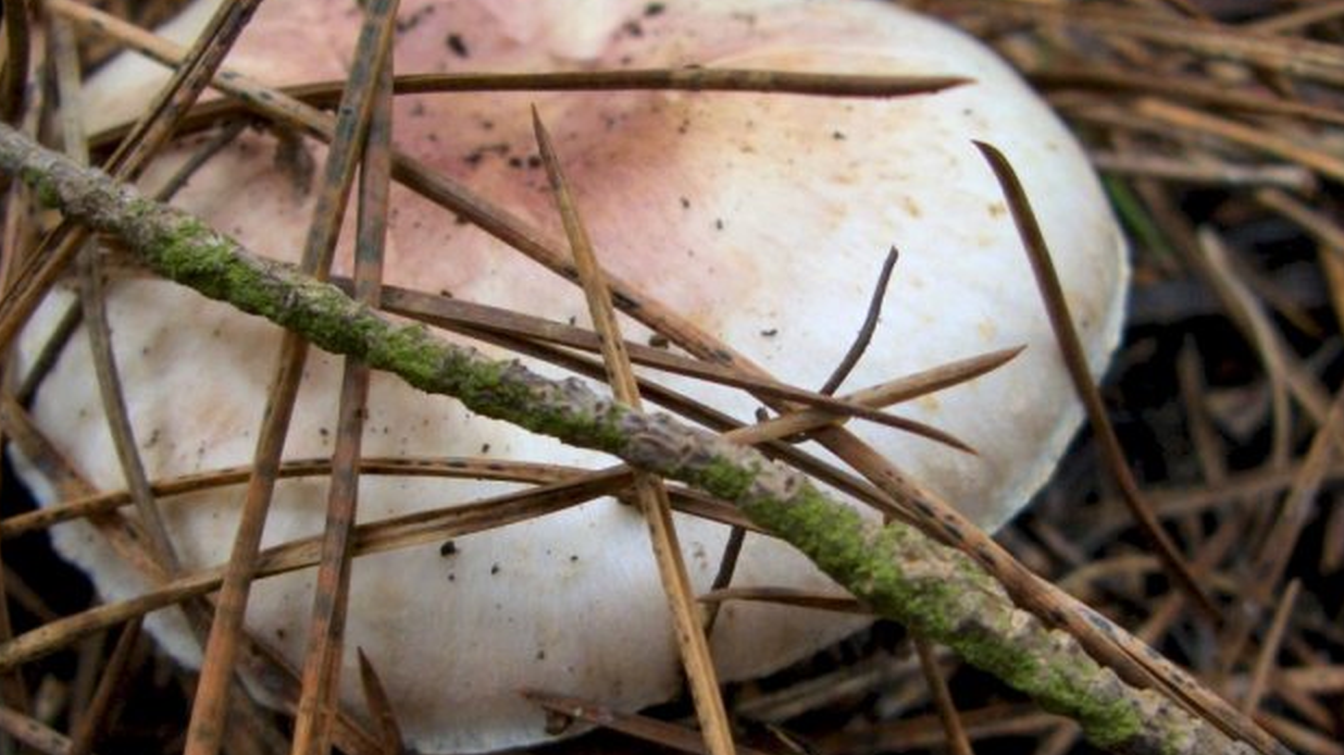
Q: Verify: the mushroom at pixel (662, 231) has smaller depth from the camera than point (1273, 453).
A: Yep
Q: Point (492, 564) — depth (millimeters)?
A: 122
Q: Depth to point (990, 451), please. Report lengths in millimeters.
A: 129
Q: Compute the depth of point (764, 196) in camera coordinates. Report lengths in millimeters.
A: 131
